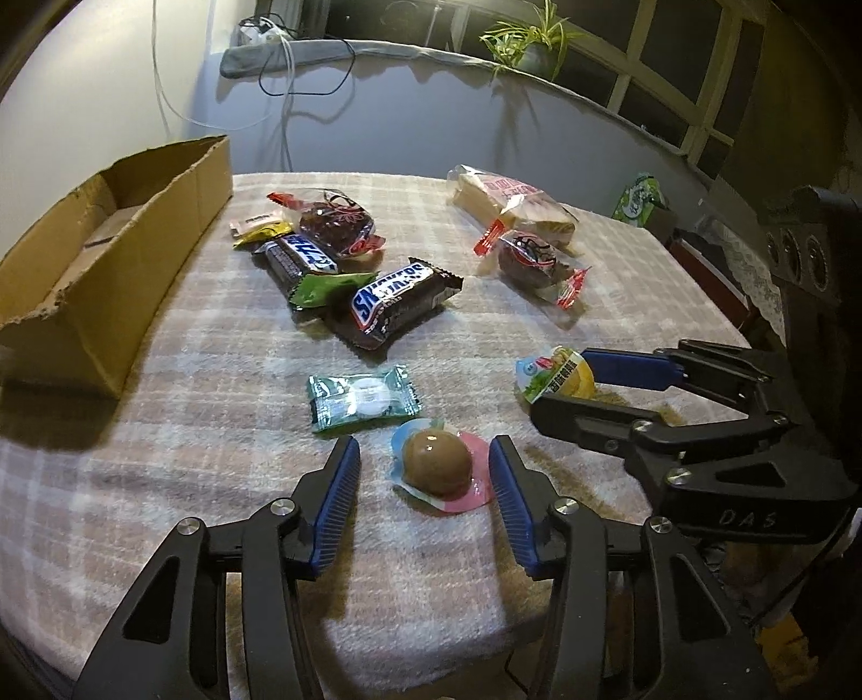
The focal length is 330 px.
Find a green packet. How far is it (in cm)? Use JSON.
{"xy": [387, 392], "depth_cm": 14.4}
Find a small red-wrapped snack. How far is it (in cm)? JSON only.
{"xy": [327, 217], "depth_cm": 18.9}
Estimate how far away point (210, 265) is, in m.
0.19
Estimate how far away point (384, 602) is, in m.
0.09
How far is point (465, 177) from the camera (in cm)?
28.8
